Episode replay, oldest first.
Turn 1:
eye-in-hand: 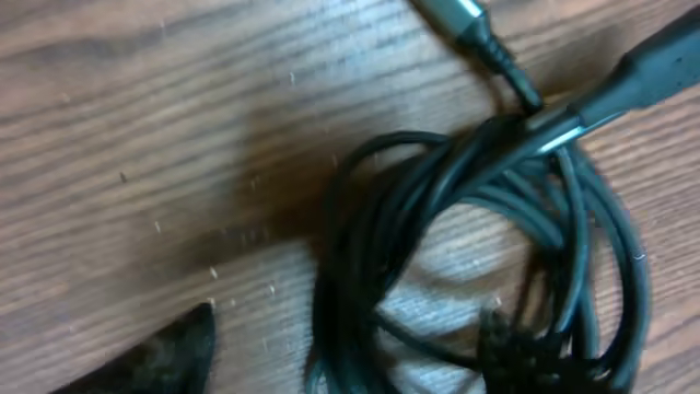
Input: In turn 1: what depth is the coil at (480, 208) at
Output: 11.8 centimeters
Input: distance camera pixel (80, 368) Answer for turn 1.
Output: 12.0 centimeters
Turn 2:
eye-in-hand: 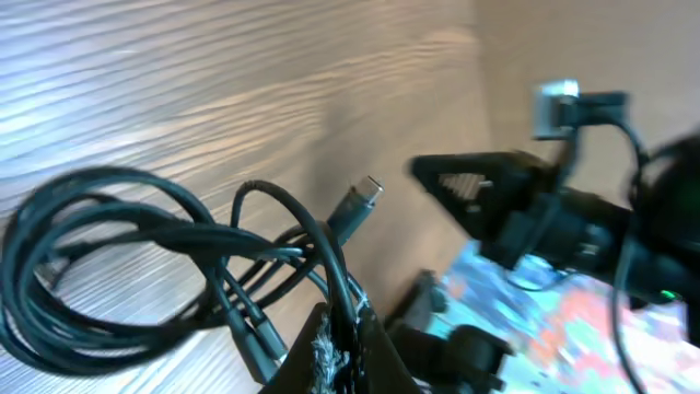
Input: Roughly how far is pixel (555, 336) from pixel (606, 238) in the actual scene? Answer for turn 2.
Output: 93.0 centimeters
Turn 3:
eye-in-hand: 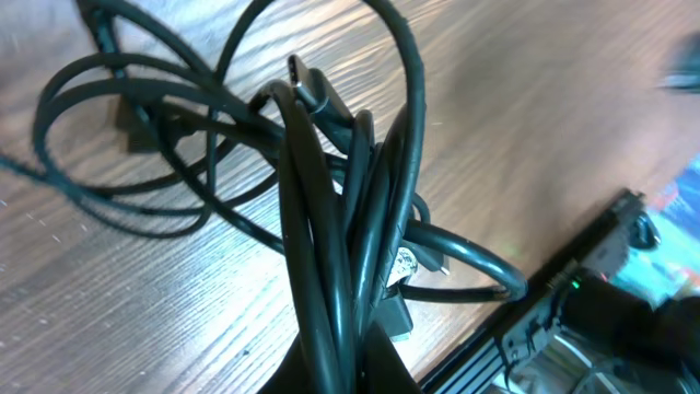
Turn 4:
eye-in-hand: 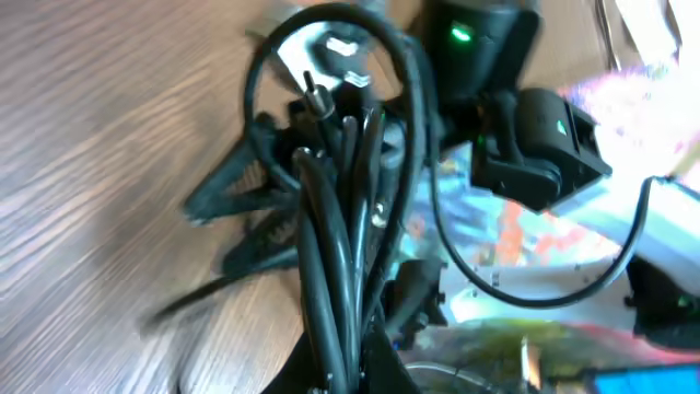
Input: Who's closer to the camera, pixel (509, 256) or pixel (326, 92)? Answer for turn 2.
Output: pixel (509, 256)
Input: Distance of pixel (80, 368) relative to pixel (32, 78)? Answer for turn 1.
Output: 9.5 centimeters
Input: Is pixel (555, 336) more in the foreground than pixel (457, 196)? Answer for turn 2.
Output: no
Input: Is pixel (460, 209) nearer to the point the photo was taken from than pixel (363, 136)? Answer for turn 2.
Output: yes
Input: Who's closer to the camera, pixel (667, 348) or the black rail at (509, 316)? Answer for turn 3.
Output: pixel (667, 348)
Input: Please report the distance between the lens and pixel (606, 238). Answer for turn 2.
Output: 24.8 centimeters
